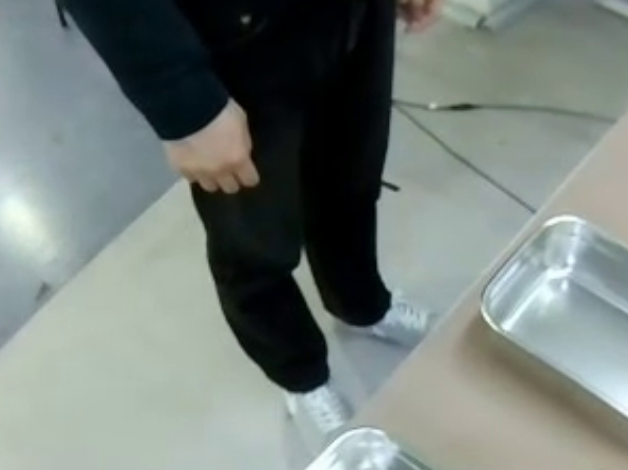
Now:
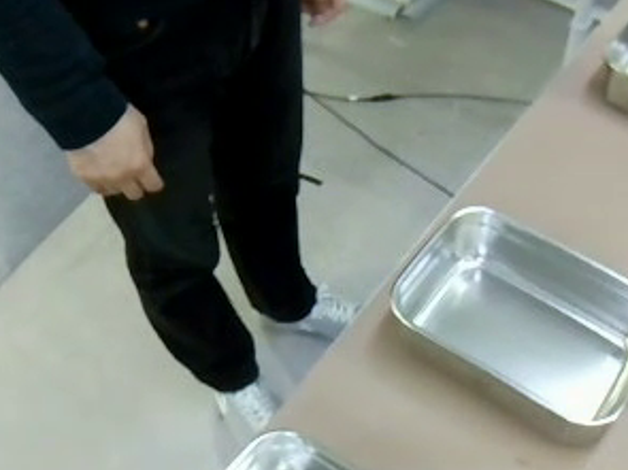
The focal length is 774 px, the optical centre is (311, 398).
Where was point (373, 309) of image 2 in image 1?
[461, 312]
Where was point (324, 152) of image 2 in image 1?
[403, 158]
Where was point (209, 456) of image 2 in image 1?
[276, 454]
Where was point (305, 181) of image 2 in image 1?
[385, 187]
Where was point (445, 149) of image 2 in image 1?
[523, 161]
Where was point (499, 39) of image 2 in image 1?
[579, 53]
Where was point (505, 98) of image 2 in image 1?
[584, 113]
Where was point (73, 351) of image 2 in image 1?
[144, 344]
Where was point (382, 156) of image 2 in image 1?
[460, 165]
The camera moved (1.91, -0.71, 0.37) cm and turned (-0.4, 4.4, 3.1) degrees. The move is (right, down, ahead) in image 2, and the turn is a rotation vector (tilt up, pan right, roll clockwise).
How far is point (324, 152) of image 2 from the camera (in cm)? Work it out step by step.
Same point in image 1: (403, 158)
Lens distortion: too large to triangulate
Estimated depth: about 188.4 cm
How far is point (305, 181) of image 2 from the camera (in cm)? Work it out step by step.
Same point in image 1: (385, 187)
Lens distortion: too large to triangulate
Estimated depth: about 184.5 cm
